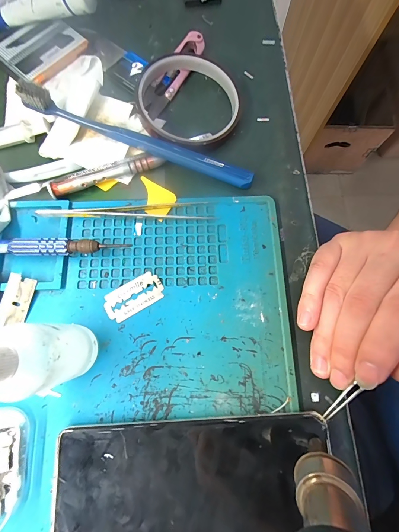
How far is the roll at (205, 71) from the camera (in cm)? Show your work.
Opposite edges: (135, 103), (240, 104)
Actual size across the line of sight ≈ 8.7 cm
Size in the image = √((240 - 135)² + (104 - 103)²) = 105 px
Focal length ≈ 250 px
Depth = focal length · actual size / size in the image = 250 · 8.7 / 105 = 20.7 cm
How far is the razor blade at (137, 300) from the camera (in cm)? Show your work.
Opposite edges: (106, 313), (161, 281)
Actual size across the line of sight ≈ 4.5 cm
Size in the image = √((161 - 106)² + (313 - 281)²) = 64 px
Depth = focal length · actual size / size in the image = 250 · 4.5 / 64 = 17.6 cm
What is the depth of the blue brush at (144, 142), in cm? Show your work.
Opposite edges: (15, 89), (251, 185)
Actual size across the line of sight ≈ 19.6 cm
Size in the image = √((251 - 15)² + (185 - 89)²) = 255 px
Depth = focal length · actual size / size in the image = 250 · 19.6 / 255 = 19.2 cm
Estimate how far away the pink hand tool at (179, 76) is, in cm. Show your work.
Opposite edges: (201, 34), (162, 95)
Actual size across the line of sight ≈ 6.5 cm
Size in the image = √((201 - 162)² + (95 - 34)²) = 72 px
Depth = focal length · actual size / size in the image = 250 · 6.5 / 72 = 22.6 cm
